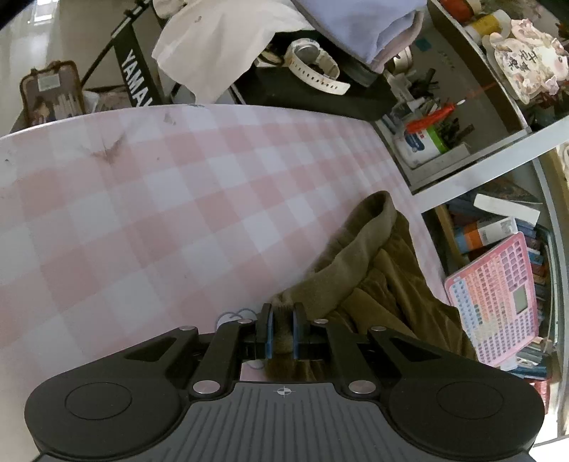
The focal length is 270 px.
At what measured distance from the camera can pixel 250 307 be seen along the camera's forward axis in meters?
0.161

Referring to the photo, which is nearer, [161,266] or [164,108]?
[161,266]

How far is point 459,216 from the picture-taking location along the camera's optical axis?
19.34 inches

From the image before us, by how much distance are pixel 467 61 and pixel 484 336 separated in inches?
27.27

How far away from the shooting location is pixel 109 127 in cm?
13.0

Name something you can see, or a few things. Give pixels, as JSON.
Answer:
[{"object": "olive-brown garment", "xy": [384, 284]}]

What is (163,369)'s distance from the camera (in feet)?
0.208

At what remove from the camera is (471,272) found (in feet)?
1.374

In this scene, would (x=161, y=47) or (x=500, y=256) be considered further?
(x=500, y=256)

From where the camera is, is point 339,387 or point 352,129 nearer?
point 339,387

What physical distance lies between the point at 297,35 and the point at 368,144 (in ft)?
0.686

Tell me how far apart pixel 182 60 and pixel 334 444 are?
0.369m

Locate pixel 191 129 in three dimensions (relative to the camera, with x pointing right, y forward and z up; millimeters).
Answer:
(-69, 174, 85)

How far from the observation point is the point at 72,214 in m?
0.104

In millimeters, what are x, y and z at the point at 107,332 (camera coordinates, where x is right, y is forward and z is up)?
(-84, 101, -41)

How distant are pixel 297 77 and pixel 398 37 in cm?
16.7

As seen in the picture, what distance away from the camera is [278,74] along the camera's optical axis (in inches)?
10.43

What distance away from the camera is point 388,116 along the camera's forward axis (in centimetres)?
52.2
